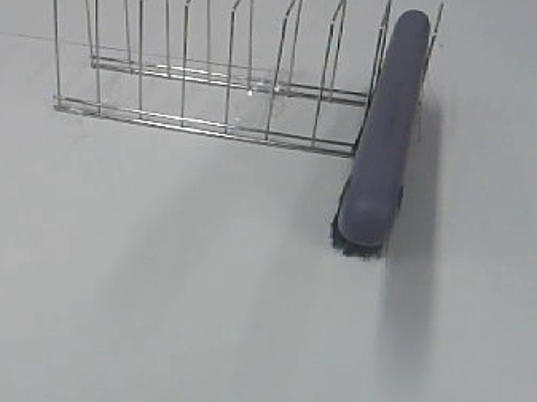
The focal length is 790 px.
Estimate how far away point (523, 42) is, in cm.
77.2
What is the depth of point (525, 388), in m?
0.468
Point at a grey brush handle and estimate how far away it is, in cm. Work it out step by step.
Pixel: (381, 123)
Edge pixels: (365, 121), (410, 134)
Size in the image = √((410 − 365)² + (134 − 121)²) = 47 px
Real size ≈ 2.9 cm
Distance = focal length × real size ÷ size in the image = 790 × 2.9 ÷ 47 = 48.7 cm
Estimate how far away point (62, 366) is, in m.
0.470
